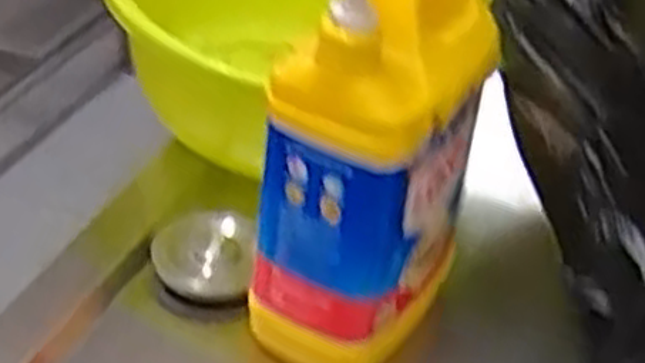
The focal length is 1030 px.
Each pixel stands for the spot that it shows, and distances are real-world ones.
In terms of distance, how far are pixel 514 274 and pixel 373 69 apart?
0.377m

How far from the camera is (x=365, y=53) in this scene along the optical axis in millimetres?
524

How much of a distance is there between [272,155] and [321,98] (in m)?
0.056

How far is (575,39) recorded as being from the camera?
0.665m

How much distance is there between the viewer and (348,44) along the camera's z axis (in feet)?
1.703

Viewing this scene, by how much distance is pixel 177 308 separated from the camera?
2.276ft

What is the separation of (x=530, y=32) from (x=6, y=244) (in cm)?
157.1

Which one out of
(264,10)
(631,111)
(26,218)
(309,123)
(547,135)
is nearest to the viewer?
(309,123)

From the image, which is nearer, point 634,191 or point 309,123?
point 309,123

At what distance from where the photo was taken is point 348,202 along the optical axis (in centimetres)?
55.7

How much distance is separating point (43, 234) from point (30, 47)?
49.5 centimetres

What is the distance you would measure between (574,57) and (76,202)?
1668 millimetres

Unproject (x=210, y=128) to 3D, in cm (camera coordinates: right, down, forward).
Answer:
(-8.3, -3.9, 76.2)

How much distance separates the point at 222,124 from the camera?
2.480ft

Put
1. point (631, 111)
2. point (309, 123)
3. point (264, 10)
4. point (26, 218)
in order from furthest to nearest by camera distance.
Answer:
1. point (26, 218)
2. point (264, 10)
3. point (631, 111)
4. point (309, 123)

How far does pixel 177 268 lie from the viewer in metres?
0.697

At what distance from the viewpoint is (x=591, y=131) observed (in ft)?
2.134

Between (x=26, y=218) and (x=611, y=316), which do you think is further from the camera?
(x=26, y=218)

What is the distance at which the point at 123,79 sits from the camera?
93.81 inches

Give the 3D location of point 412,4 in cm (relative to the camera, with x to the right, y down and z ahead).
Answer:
(4.9, -9.6, 55.7)

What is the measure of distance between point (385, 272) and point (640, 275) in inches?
6.59

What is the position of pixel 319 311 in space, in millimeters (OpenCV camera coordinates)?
(-2, 77, 618)

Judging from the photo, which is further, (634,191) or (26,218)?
(26,218)
